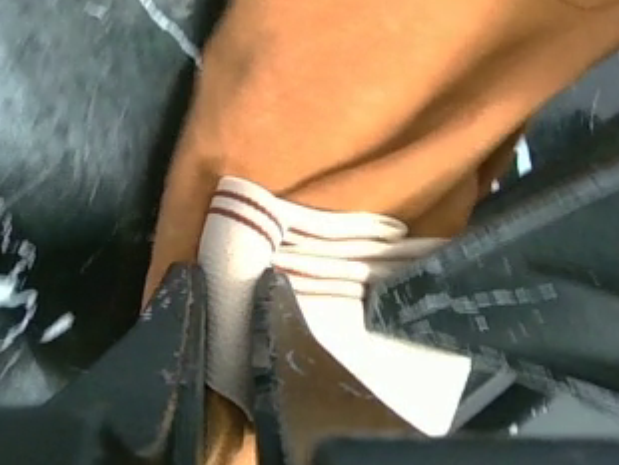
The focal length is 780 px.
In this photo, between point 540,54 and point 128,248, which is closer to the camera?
point 128,248

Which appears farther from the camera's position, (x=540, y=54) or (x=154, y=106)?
(x=540, y=54)

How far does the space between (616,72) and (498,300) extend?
4.59 inches

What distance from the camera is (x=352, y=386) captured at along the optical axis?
0.300 ft

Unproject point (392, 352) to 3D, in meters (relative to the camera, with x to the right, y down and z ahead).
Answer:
(0.018, 0.026, 0.174)

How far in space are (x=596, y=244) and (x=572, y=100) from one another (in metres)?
0.091

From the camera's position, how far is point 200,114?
0.151m

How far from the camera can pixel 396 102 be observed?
161 millimetres

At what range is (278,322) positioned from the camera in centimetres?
11.9

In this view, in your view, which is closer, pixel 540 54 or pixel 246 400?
pixel 246 400

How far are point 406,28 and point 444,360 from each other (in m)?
0.074

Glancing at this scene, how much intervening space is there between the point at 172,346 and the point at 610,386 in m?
0.099

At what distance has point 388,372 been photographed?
174 mm

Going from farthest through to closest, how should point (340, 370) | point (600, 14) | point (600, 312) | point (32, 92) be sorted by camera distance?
point (600, 14), point (600, 312), point (32, 92), point (340, 370)

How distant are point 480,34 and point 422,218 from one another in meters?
0.042

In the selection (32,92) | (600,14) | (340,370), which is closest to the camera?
(340,370)

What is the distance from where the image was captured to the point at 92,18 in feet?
0.454

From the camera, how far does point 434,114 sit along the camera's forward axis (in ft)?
0.556

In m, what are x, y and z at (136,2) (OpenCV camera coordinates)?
(-0.033, -0.043, 0.143)

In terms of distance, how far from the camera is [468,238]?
161mm

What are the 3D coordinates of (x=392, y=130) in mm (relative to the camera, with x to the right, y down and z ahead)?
(17, -21, 164)

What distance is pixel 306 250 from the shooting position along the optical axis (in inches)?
6.30

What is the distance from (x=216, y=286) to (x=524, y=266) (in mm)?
62
